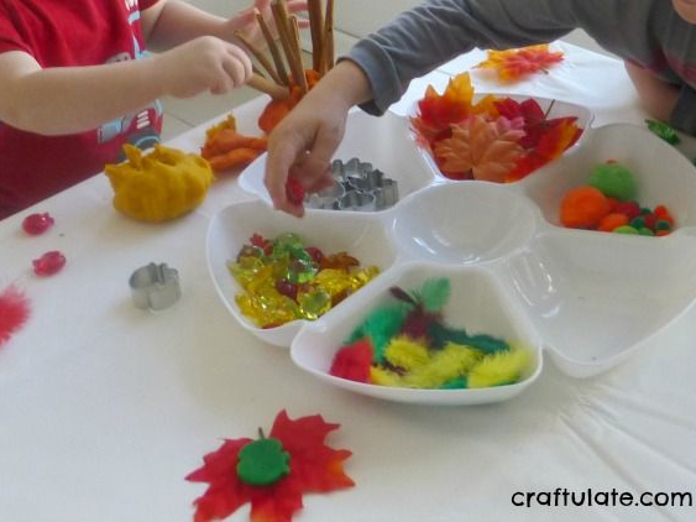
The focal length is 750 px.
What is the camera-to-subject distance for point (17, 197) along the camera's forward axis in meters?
0.88

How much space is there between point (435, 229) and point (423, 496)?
27 centimetres

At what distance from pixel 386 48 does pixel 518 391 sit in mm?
340

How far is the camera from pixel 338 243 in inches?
24.4

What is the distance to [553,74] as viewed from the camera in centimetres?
83

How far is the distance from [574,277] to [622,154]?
163mm

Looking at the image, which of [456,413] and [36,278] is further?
[36,278]

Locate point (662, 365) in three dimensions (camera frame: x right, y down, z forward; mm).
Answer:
(205, 68, 491)

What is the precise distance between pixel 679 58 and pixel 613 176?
0.41ft

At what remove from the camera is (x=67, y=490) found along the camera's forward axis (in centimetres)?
44

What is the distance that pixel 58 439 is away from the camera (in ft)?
1.56

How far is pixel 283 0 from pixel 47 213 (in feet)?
0.97

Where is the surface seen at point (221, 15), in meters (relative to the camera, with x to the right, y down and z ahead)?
(-0.30, -0.59, 1.81)

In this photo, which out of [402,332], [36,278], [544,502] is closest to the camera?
[544,502]

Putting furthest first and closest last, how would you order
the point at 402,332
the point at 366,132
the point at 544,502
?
1. the point at 366,132
2. the point at 402,332
3. the point at 544,502

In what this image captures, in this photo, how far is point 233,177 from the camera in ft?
2.38

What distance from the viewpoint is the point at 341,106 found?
62 cm

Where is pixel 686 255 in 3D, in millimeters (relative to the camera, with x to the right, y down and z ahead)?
(240, -4, 535)

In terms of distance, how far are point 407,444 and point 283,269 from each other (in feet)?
0.62

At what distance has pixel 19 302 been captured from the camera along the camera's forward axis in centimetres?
59

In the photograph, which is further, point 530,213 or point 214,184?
point 214,184

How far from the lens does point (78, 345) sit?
0.55m

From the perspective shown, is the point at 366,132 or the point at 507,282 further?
the point at 366,132
